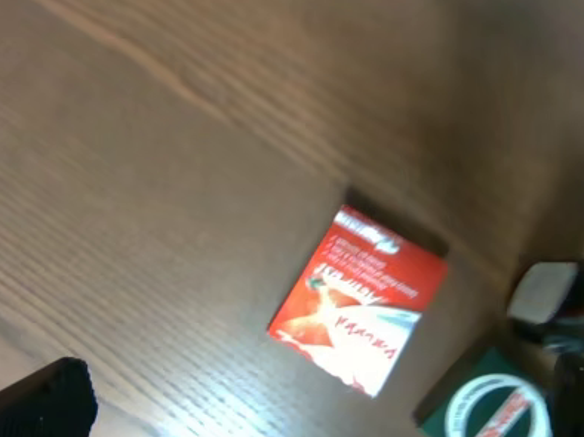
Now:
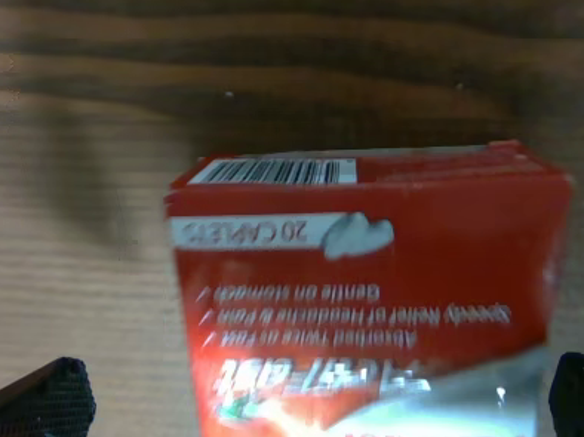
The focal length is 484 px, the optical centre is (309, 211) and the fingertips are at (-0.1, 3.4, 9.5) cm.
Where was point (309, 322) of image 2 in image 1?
[358, 264]
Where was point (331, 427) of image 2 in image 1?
[338, 308]
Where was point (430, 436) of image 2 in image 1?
[368, 329]
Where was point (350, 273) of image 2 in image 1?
[379, 256]
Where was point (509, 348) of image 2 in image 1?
[408, 307]
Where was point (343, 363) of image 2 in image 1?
[358, 285]
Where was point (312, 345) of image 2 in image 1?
[353, 272]
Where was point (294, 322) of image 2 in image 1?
[353, 262]
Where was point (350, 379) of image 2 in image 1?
[357, 292]
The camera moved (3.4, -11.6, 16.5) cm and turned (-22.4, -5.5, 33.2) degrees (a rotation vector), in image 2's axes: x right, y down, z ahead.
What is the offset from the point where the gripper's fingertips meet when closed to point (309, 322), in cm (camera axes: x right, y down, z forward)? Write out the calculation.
Same point in image 1: (358, 264)
Lens distortion: small
Corrected for the turn = (358, 264) rotated by (22.4, 5.5, -33.2) degrees = (373, 28)
Disparity in y = 28 − 322 = -294 px
Pixels from centre = 28 − 211 = -183 px
Depth = (focal length × move down − pixels from centre × move ahead) / disparity = (484 × (-11.6) − (-183) × 16.5) / (-294) = (-5614.4 − (-3019.5)) / (-294) = -2594.9 / (-294) = 8.8 cm
Right of the camera = (x − centre x) × depth / focal length = (309 − 309) × 8.8 / 484 = 0.0 cm
Down from the camera = (y − centre y) × depth / focal length = (322 − 211) × 8.8 / 484 = 2.0 cm
Offset = (right, down, depth) − fingertips = (0.0, 2.0, 8.8) − (-0.1, 3.4, 9.5) = (0.1, -1.4, -0.7) cm
Between the fingers? maybe
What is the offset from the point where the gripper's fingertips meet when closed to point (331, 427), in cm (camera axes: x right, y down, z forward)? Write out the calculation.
Same point in image 1: (338, 308)
Lens distortion: small
Corrected for the turn = (338, 308) rotated by (22.4, 5.5, -33.2) degrees = (378, 81)
Disparity in y = 81 − 427 = -346 px
Pixels from centre = 81 − 211 = -130 px
Depth = (focal length × move down − pixels from centre × move ahead) / disparity = (484 × (-11.6) − (-130) × 16.5) / (-346) = (-5614.4 − (-2145)) / (-346) = -3469.4 / (-346) = 10.0 cm
Right of the camera = (x − centre x) × depth / focal length = (331 − 309) × 10.0 / 484 = 0.5 cm
Down from the camera = (y − centre y) × depth / focal length = (427 − 211) × 10.0 / 484 = 4.5 cm
Offset = (right, down, depth) − fingertips = (0.5, 4.5, 10.0) − (-0.1, 3.4, 9.5) = (0.6, 1.1, 0.5) cm
Between the fingers? maybe
